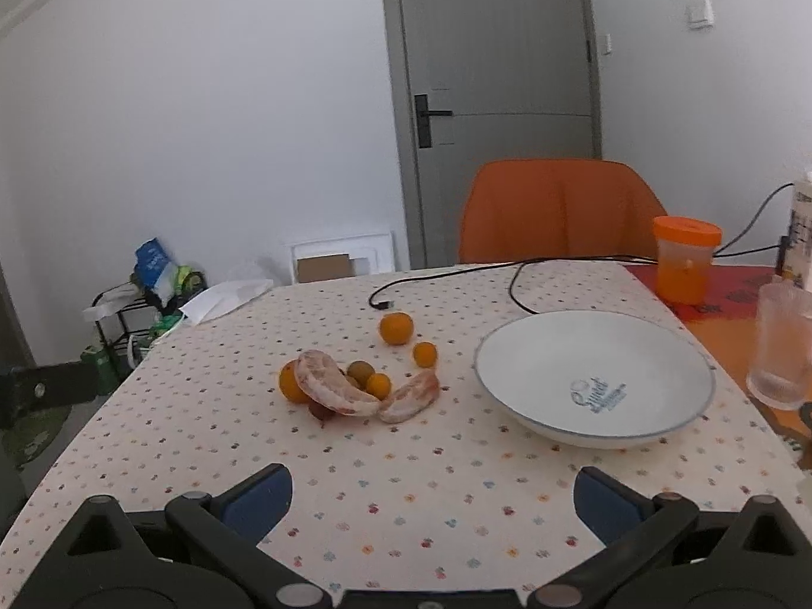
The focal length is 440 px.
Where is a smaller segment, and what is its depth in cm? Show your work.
Pixel: (413, 403)
Edges: (382, 421), (437, 377)
Apparent size = sqrt((437 - 382)^2 + (421 - 377)^2) = 70 px
True size: about 6.2 cm
Depth = focal length * true size / apparent size = 440 * 6.2 / 70 = 39.0 cm
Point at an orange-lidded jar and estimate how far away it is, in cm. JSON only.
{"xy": [685, 260], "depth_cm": 50.3}
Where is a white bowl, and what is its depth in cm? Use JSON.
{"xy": [595, 378], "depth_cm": 38.7}
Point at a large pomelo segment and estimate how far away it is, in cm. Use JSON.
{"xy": [333, 390], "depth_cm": 35.1}
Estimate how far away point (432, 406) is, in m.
0.38
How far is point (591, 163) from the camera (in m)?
0.86
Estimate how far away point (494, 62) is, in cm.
150.8
